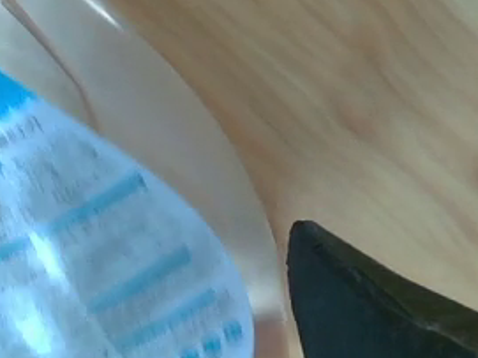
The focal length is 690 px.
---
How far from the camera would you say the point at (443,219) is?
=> Close to 8.3 in.
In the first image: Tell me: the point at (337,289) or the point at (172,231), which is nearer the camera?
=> The point at (337,289), I think.
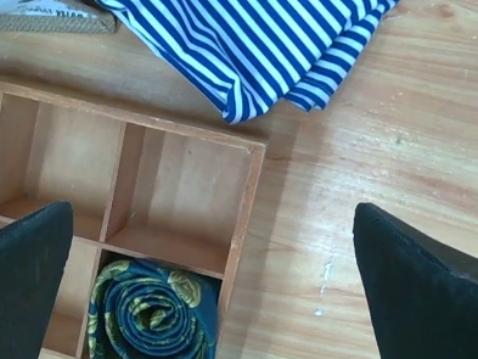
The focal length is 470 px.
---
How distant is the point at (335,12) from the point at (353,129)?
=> Looks like 3.1 in.
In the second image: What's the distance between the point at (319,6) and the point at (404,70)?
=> 2.8 in or so.
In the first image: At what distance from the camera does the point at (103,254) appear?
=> Roughly 5.9 in.
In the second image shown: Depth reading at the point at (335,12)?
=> I'd estimate 11.8 in.
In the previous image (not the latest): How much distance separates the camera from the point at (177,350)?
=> 6.4 in or so.
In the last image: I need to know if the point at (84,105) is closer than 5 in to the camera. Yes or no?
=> no
